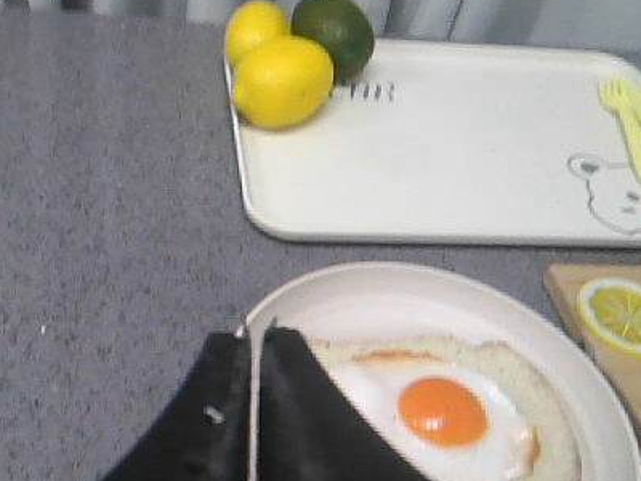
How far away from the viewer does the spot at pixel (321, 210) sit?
Around 0.521 metres
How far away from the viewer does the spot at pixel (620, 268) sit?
Around 0.508 metres
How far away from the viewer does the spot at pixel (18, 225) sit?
Around 0.465 metres
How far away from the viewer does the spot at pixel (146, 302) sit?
Around 0.437 metres
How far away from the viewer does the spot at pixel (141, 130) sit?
Around 0.556 metres
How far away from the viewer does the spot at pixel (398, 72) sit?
Around 0.672 metres
